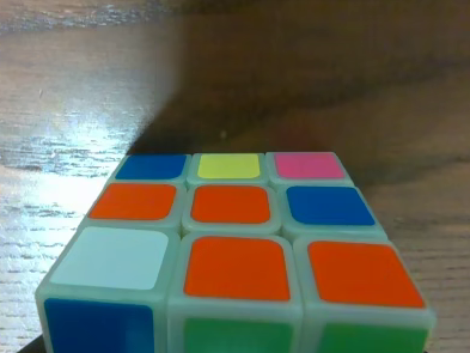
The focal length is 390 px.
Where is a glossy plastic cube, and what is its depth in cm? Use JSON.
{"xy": [235, 310], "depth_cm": 5.2}
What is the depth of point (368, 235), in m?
0.067
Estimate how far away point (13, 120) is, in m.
0.098
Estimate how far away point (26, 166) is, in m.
0.104
